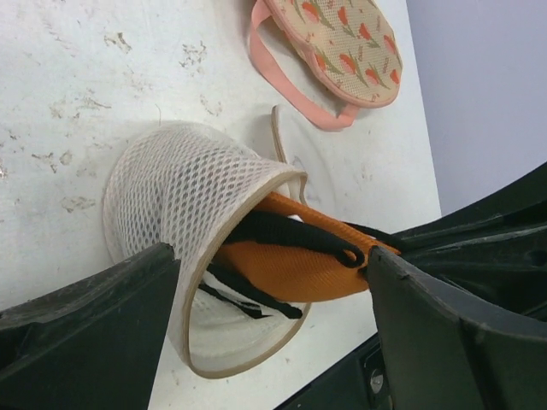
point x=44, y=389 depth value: 6.9 centimetres
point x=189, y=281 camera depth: 16.7 centimetres
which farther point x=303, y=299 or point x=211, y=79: point x=211, y=79
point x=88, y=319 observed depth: 8.3 centimetres
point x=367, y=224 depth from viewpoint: 51.8 centimetres
